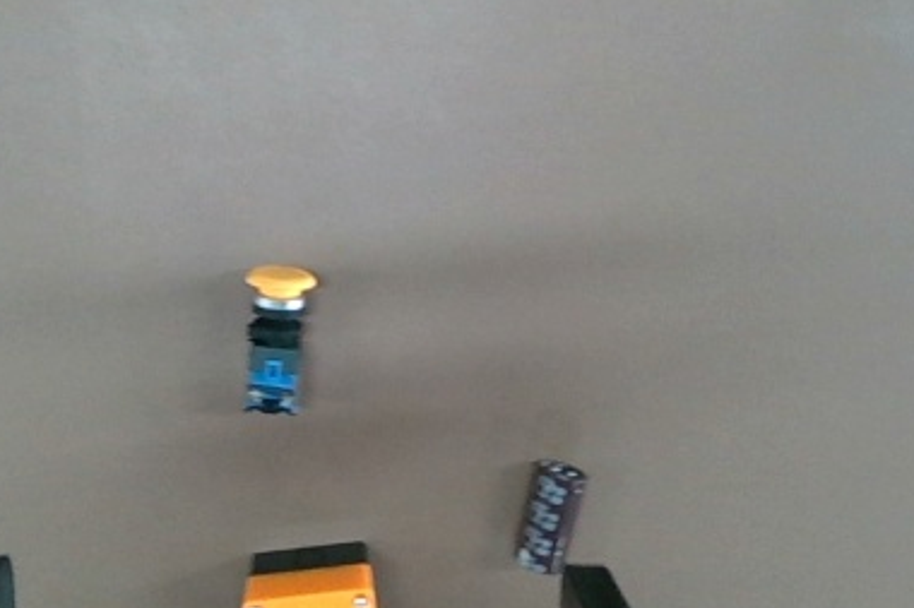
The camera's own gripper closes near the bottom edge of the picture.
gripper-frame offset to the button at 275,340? Left by 3.2 centimetres, down by 3.4 centimetres, forward by 36.4 centimetres
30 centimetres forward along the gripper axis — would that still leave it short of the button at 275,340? Yes
